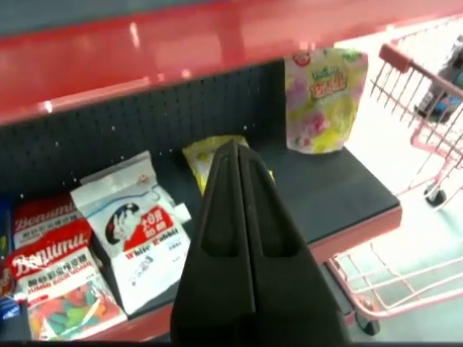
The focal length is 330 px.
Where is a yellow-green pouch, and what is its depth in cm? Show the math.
Position in the image: (323, 94)
Edges: (285, 101), (360, 101)
Span in the image = 360 − 285 = 75 px
True span ≈ 15.2 cm
Distance = focal length × true span ÷ span in the image = 330 × 15.2 ÷ 75 = 66.9 cm
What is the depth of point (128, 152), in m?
0.642
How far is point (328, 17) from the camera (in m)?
0.229
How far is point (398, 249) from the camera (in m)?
1.063
